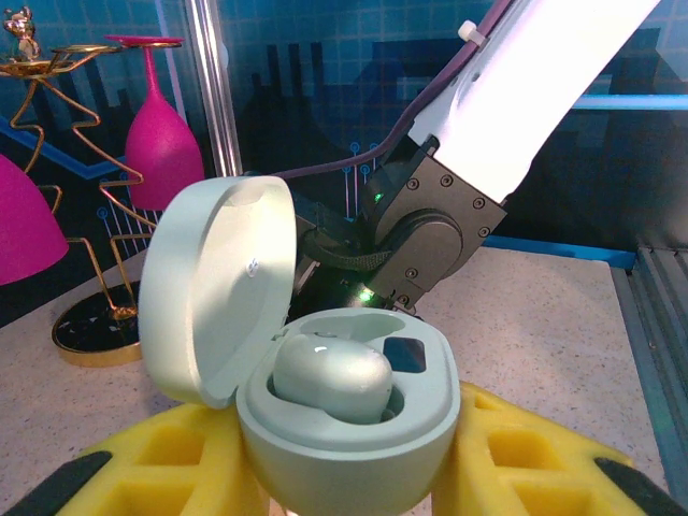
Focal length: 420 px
To grasp the white earbud, the gripper must open about 0.5 inches.
A ruler laid along the white earbud would read about 0.8 inches.
